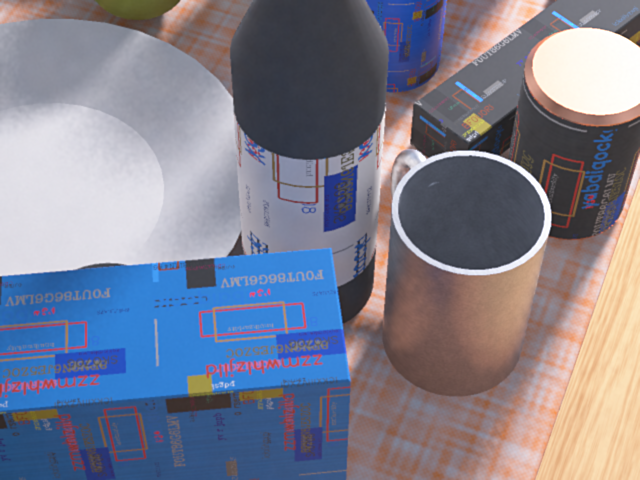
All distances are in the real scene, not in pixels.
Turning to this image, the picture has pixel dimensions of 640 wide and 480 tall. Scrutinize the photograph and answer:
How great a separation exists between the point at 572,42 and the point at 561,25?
0.115m

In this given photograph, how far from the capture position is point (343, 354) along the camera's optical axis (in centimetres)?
50.1

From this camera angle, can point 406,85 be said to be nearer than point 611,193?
No

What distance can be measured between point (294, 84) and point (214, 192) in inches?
8.14

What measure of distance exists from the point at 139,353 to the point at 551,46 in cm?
35.4

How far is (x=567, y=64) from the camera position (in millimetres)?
746

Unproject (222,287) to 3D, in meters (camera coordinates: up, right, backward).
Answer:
(-0.018, -0.038, -0.519)

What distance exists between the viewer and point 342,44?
61.0 cm

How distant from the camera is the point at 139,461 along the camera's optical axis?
52.5 centimetres

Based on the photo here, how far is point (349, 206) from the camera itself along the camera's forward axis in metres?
0.688

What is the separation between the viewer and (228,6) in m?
0.932

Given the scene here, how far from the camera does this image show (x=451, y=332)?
69.4 centimetres

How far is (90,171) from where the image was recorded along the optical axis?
2.741ft

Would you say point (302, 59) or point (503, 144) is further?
point (503, 144)

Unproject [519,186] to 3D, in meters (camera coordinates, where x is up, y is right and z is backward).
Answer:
(0.028, 0.104, -0.700)

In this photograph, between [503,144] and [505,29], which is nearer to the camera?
[503,144]

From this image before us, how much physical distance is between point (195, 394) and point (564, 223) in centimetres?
36.3
